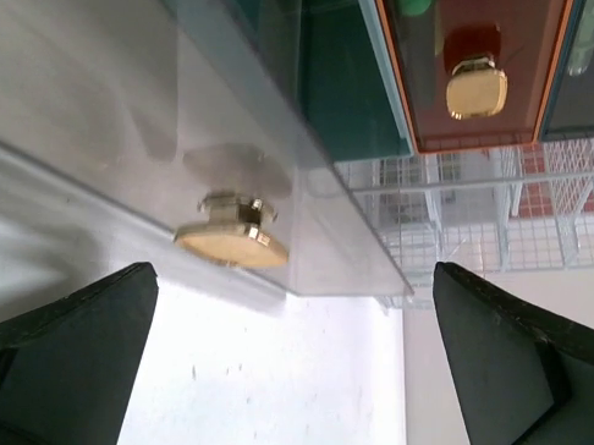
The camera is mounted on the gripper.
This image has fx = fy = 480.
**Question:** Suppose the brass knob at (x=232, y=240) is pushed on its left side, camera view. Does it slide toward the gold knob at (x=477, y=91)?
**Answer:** yes

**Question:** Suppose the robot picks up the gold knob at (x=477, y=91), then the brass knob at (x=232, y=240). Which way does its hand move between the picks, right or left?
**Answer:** left

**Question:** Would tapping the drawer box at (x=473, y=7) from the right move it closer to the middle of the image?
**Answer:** yes

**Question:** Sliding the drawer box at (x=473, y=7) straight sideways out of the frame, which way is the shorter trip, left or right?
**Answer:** right

